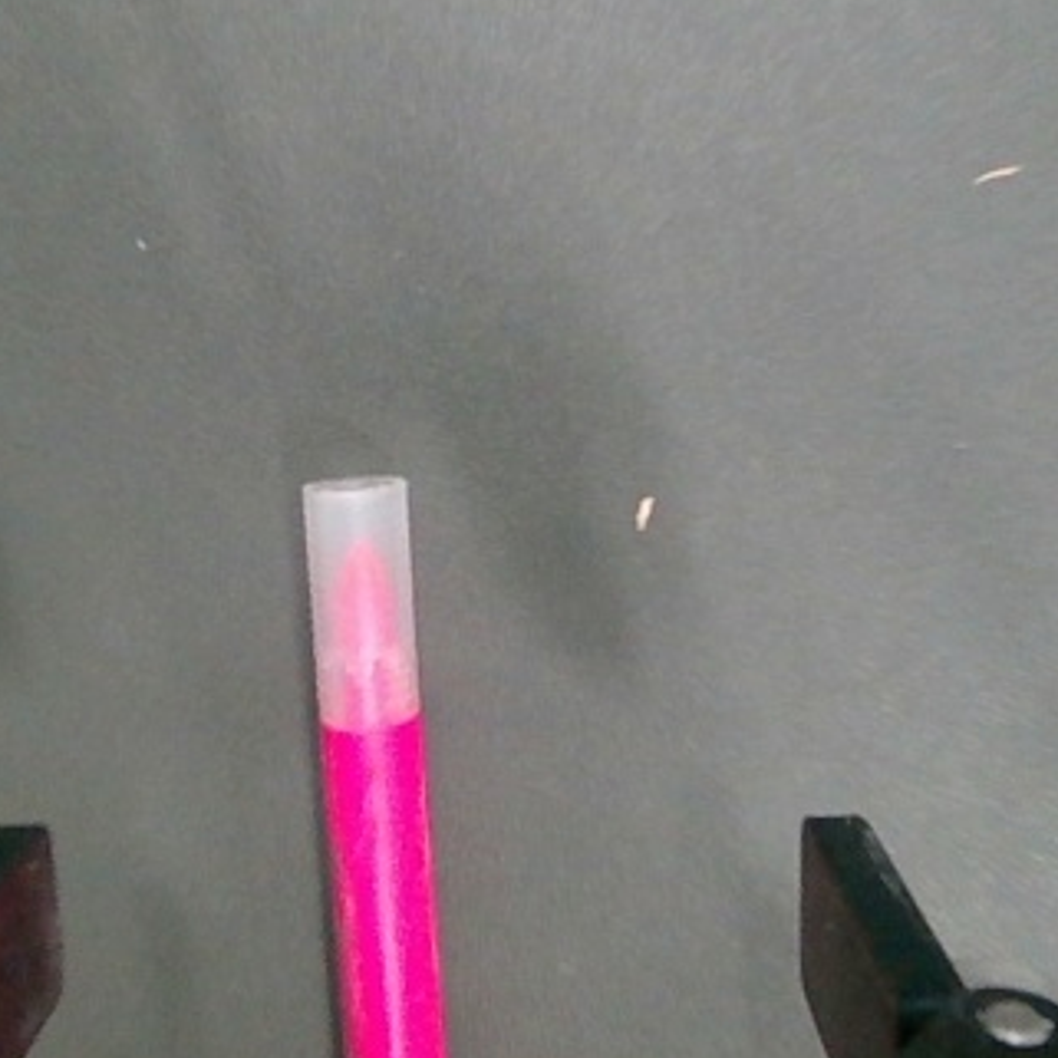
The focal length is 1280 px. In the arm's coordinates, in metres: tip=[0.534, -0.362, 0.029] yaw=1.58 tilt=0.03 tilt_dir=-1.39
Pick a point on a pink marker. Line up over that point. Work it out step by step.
Pink marker: pixel (390, 983)
Going straight down, the gripper lands at: (456, 793)
Offset right in the picture ≈ -0.009 m
Offset up in the picture ≈ -0.026 m
Picture right, in the arm's axes = (cos(yaw), sin(yaw)) = (cos(1.58), sin(1.58)) = (-0.009, 1.000)
Picture up, in the arm's axes = (-sin(yaw), cos(yaw)) = (-1.000, -0.009)
Move = offset right × picture right + offset up × picture up = -0.009 × (-0.009, 1.000) + (-0.026) × (-1.000, -0.009) = (0.026, -0.009) m
Goal = tip + move = (0.534, -0.362) + (0.026, -0.009) = (0.560, -0.371) m
Length of the move = √(0.026² + (-0.009)²) = 0.028 m
Lined up already (within 0.02 m)? 0.028 ≥ 0.02, so no
